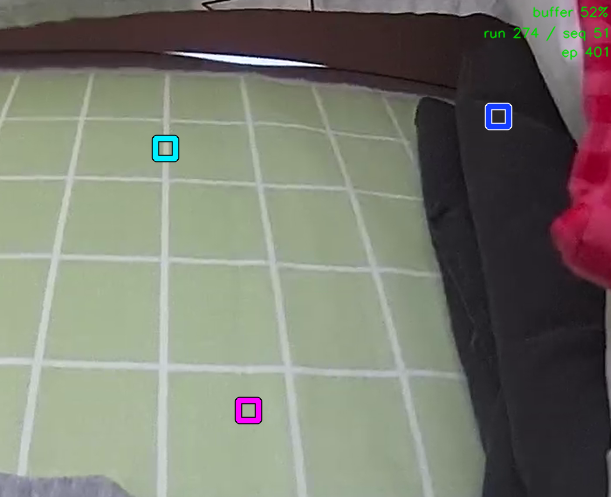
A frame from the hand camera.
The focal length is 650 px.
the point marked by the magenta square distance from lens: 0.185 m
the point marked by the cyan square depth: 0.272 m
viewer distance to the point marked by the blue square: 0.258 m
